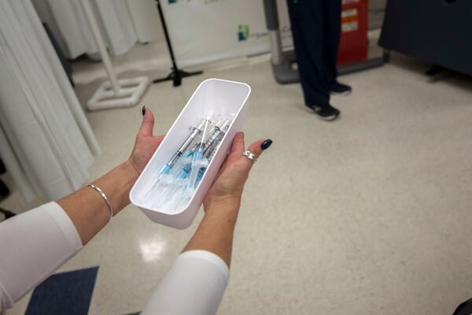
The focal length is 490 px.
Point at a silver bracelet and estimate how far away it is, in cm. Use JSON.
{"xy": [104, 198], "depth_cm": 74.7}
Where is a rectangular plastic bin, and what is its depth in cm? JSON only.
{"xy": [178, 132], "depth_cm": 75.9}
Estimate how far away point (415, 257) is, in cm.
98.1
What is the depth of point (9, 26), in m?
1.01
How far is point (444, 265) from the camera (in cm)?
95.6
